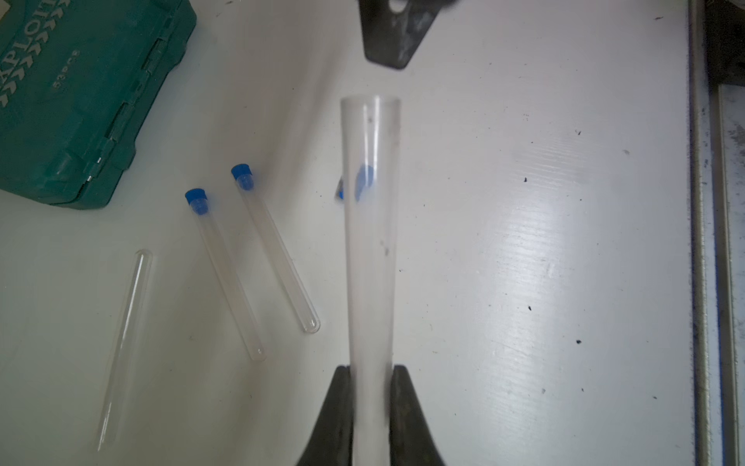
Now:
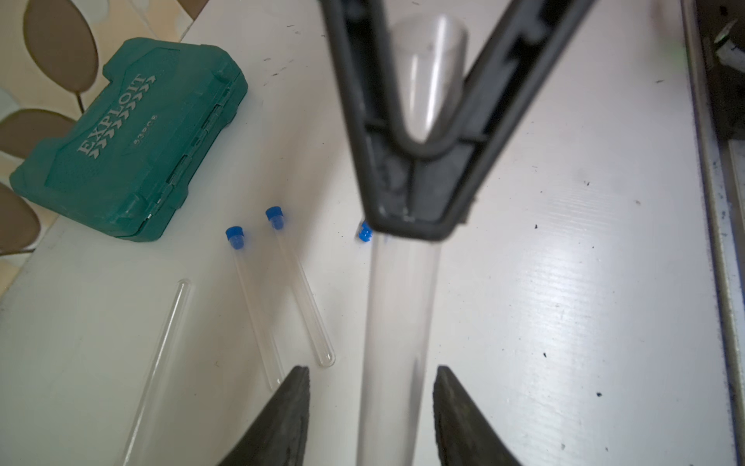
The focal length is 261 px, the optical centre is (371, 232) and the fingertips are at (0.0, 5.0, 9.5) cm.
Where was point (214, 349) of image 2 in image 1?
[186, 323]
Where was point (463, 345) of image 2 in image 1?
[450, 303]
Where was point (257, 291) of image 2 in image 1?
[228, 260]
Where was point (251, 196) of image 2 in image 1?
[213, 153]
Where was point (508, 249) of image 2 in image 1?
[497, 204]
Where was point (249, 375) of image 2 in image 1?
[227, 346]
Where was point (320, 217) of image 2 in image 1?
[294, 175]
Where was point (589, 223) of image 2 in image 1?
[578, 175]
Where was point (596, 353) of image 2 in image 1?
[578, 304]
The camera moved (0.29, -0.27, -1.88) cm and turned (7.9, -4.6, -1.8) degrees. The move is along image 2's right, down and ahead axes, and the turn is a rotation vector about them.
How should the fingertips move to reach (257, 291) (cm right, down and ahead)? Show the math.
Same point in image 1: (228, 260)
Lens distortion: small
With the camera's turn undone = (228, 260) rotated by (-7.9, 4.6, 1.8) degrees = (250, 291)
Parallax in x = 250 - 257 = -7 px, too small to triangulate
Estimated depth ≈ 26.2 cm
Right of the camera ≈ -11.5 cm
Down from the camera ≈ 5.6 cm
Offset = (right, down, depth) - fingertips = (-11.5, 5.6, 26.2) - (0.0, 5.0, 9.5) = (-11.5, 0.6, 16.7) cm
Is that point where the fingertips would close? no
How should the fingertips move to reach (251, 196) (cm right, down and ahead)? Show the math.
Same point in image 1: (213, 153)
Lens distortion: small
With the camera's turn undone = (213, 153) rotated by (-7.9, 4.6, 1.8) degrees = (247, 189)
Parallax in y = 189 - 196 = -7 px, too small to triangulate
Estimated depth ≈ 30.5 cm
Right of the camera ≈ -14.1 cm
Down from the camera ≈ -3.9 cm
Offset = (right, down, depth) - fingertips = (-14.1, -3.9, 30.5) - (0.0, 5.0, 9.5) = (-14.1, -8.9, 21.0) cm
Is that point where the fingertips would close? no
